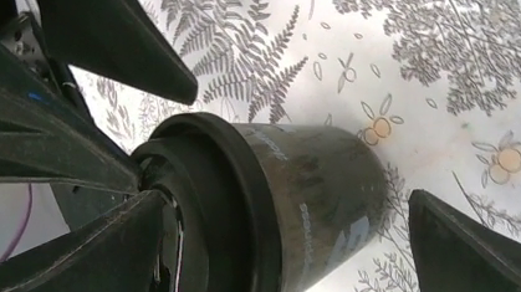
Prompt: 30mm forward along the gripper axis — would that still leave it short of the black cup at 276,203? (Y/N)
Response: N.

